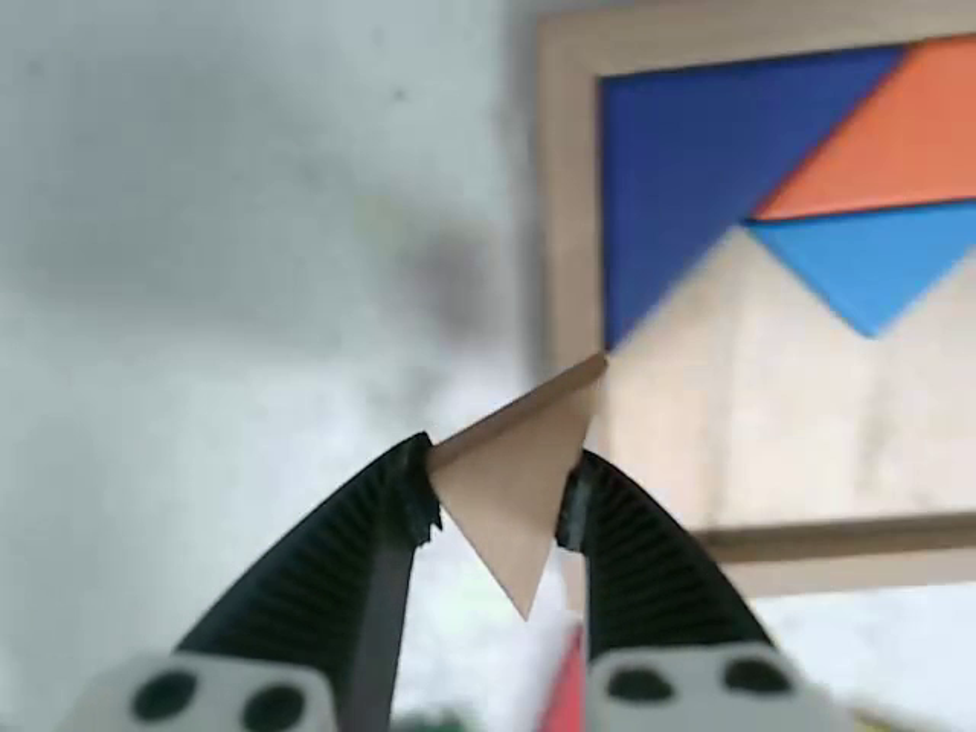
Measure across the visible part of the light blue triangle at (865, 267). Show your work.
True size ≈ 2.4 cm
Opposite edges: (860, 212), (872, 334)
Size in the image = sqrt((872 - 860)^2 + (334 - 212)^2) = 123 px
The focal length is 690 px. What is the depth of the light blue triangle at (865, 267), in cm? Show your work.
Depth = focal length * true size / size in the image = 690 * 2.4 / 123 = 13.5 cm
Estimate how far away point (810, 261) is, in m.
0.126
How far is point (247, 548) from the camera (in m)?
0.155
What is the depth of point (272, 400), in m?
0.141
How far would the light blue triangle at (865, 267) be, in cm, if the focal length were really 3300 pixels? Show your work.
Depth = focal length * true size / size in the image = 3300 * 2.4 / 123 = 64.4 cm
